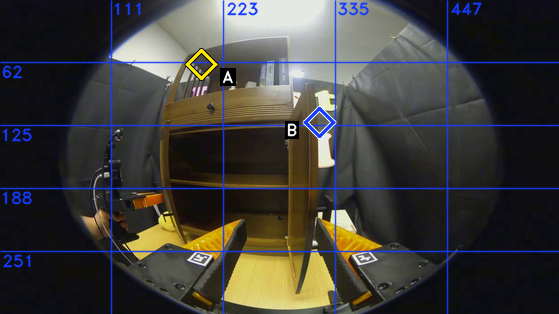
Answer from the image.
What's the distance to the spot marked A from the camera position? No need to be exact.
approx. 25 in

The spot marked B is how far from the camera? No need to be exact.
approx. 49 in

